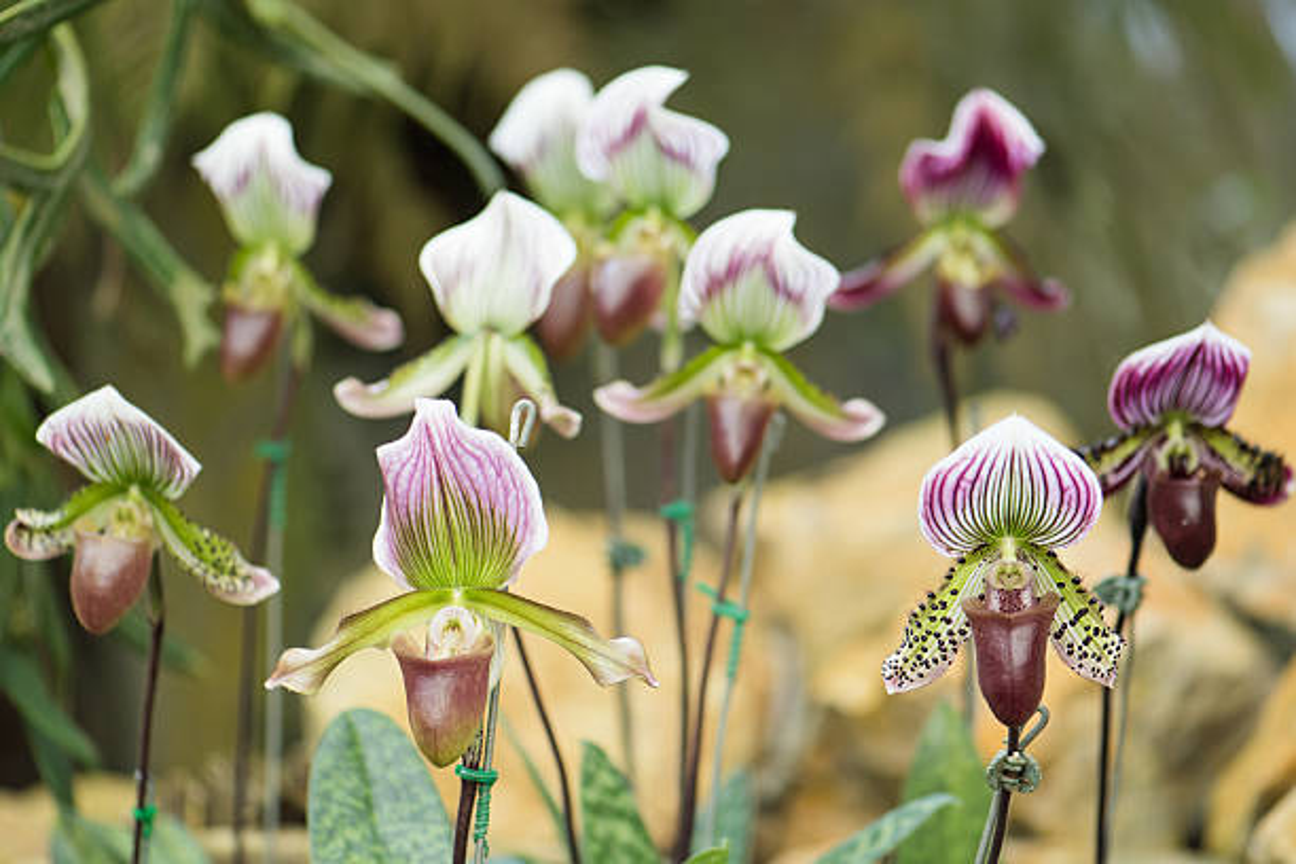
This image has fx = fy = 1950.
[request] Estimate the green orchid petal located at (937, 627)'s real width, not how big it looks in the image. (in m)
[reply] I'd say 0.015 m.
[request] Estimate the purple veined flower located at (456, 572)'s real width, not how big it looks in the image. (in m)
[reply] I'd say 0.091 m.
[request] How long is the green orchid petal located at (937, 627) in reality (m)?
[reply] 0.044 m.
